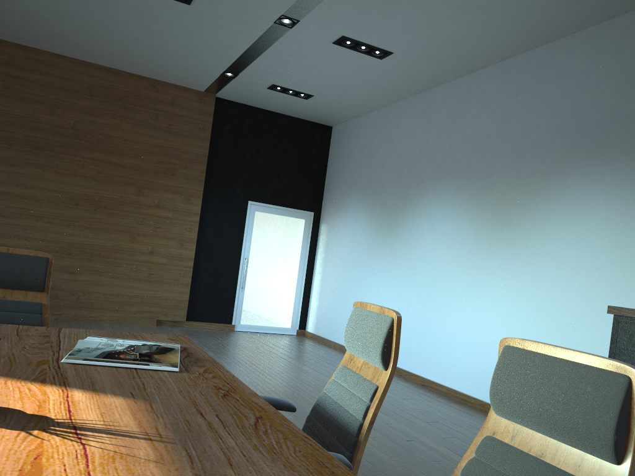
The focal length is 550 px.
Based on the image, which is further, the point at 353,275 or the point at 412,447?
the point at 353,275

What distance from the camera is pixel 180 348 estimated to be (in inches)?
95.2

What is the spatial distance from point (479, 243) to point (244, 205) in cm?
437

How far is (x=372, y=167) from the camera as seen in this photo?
8.23 meters

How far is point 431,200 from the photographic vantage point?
681cm

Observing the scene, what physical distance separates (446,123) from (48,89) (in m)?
5.46

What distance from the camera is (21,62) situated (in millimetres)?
7510

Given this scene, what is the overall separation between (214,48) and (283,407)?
222 inches

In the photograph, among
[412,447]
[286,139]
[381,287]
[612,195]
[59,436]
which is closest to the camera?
[59,436]

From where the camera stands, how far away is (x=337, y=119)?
360 inches

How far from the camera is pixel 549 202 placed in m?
5.15

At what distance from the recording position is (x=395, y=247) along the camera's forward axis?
7.41m

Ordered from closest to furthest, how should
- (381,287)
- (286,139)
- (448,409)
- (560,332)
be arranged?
(560,332), (448,409), (381,287), (286,139)

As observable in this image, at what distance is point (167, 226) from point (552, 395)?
779cm

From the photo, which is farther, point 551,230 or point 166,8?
point 166,8

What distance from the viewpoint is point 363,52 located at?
6.23 m

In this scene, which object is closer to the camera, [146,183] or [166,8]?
[166,8]

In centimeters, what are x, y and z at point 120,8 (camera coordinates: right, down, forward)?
(-212, -275, 591)

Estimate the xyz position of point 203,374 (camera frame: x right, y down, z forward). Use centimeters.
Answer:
(-41, 40, 198)

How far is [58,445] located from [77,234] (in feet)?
24.4

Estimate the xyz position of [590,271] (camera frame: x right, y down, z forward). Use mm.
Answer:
(2322, 71, 4669)

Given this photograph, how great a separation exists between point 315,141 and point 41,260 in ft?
23.4

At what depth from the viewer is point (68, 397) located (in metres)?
1.48
